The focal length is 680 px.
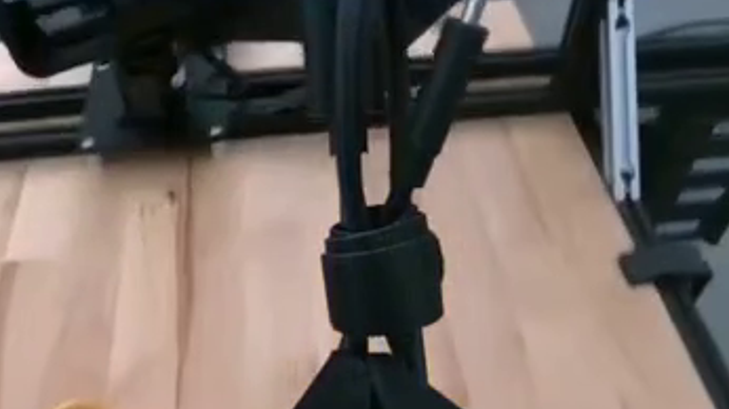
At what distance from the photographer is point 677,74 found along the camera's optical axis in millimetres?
641

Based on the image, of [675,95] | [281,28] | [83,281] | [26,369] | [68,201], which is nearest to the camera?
[281,28]

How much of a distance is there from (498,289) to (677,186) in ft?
1.006

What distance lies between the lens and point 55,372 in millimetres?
434

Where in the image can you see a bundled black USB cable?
[376, 135]

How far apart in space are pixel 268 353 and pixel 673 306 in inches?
11.10

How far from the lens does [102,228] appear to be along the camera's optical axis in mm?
524

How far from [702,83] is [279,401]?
1.519ft

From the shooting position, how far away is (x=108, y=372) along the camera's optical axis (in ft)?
1.430

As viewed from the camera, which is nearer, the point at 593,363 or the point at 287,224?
the point at 593,363

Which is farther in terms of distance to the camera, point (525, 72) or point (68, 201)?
point (525, 72)

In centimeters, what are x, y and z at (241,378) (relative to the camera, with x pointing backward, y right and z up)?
(-43.6, -8.2, -11.4)

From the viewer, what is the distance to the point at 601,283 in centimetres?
50.0

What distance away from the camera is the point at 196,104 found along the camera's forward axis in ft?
1.948

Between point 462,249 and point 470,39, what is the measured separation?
16.29 inches

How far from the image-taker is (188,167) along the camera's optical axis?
57.5 cm

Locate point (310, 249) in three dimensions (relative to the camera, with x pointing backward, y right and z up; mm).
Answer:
(-516, -42, -35)

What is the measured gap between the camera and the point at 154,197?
0.550 meters
